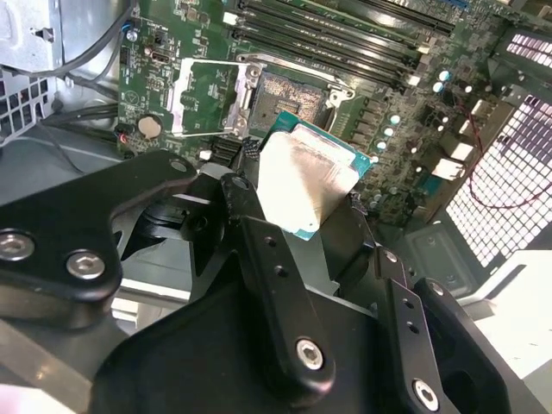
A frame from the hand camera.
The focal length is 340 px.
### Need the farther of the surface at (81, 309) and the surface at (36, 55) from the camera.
the surface at (36, 55)

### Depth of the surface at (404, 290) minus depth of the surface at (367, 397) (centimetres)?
roughly 3 centimetres

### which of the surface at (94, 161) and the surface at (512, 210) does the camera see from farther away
the surface at (94, 161)

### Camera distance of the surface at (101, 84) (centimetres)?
roughly 30 centimetres

